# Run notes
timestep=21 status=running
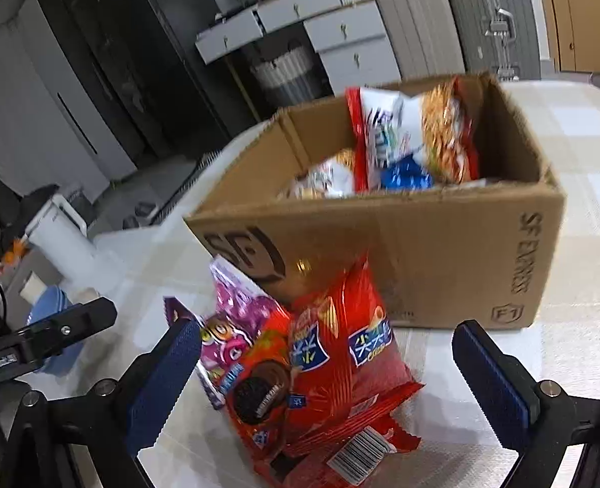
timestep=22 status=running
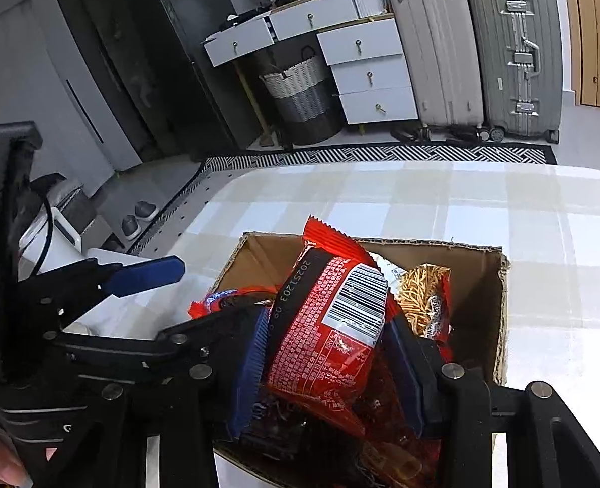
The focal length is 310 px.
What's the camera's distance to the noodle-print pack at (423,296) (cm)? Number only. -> 18.5
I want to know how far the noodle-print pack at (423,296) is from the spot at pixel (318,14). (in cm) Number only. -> 147.0
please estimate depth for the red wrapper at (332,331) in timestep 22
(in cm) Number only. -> 10.4
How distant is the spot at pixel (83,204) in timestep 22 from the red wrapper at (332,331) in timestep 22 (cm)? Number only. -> 198.9
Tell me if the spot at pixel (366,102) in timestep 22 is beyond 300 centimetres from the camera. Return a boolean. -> false
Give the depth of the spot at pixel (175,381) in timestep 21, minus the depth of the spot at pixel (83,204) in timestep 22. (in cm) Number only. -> -145.7
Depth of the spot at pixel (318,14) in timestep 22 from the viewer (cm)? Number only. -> 115.4
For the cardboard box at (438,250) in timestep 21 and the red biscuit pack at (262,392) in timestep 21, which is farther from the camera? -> red biscuit pack
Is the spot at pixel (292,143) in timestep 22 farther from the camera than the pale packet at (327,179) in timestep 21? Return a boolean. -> true
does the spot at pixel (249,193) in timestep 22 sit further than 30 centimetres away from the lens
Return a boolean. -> true
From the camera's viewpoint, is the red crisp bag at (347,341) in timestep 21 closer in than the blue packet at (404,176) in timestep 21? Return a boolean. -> true
